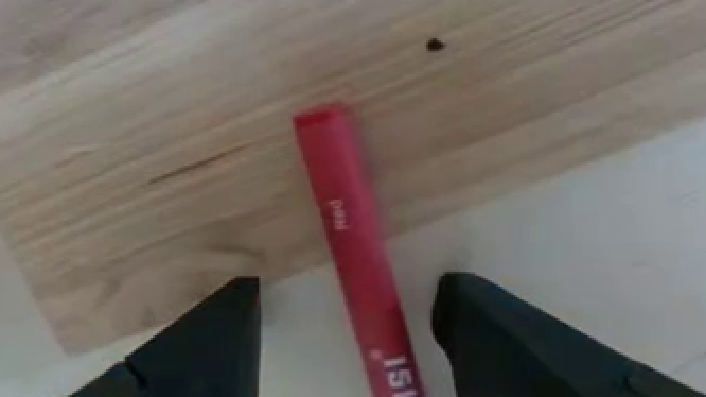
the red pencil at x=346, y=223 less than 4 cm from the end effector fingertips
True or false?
true
